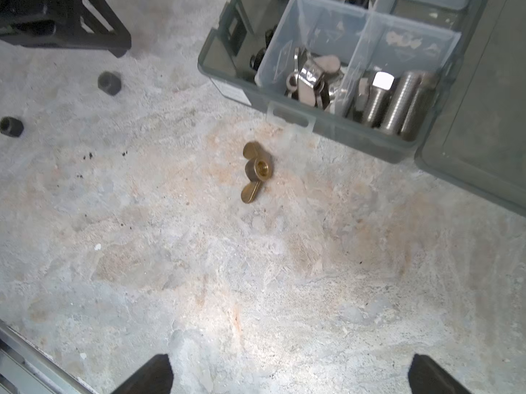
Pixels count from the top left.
After mirroring the image top-to-bottom, on which side of the gripper, left or right, would the matte black nuts at [109, 83] sit?
Left
If you edit the photo so the matte black nuts at [109, 83] and the brass-gold wing nut at [255, 170] trade places, would the brass-gold wing nut at [255, 170] then be on the right or left of the matte black nuts at [109, 83]?
Left
A graduated filter darkens the photo progressively toward its bottom edge. Which of the brass-gold wing nut at [255, 170] or the matte black nuts at [109, 83] gets darkened more?
The brass-gold wing nut
